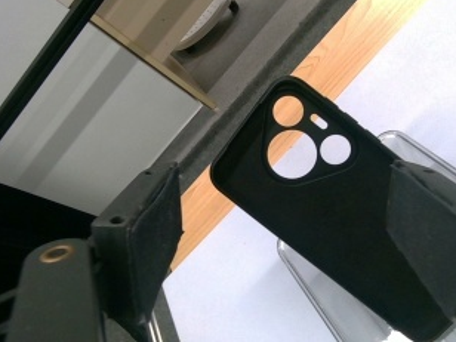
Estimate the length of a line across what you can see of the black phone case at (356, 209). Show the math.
Actual span ≈ 7.9 cm
Edge pixels: (313, 265), (397, 157)
Apparent span = √((397 - 313)² + (265 - 157)²) = 137 px
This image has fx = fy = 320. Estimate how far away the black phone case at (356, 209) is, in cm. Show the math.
Distance from the camera = focal length × actual span / apparent span = 320 × 7.9 / 137 = 18.5 cm
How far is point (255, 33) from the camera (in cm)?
153.5
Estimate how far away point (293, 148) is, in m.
0.318
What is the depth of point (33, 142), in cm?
119.1
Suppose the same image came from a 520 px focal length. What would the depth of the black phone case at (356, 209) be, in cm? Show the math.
Distance from the camera = focal length × actual span / apparent span = 520 × 7.9 / 137 = 30.0 cm
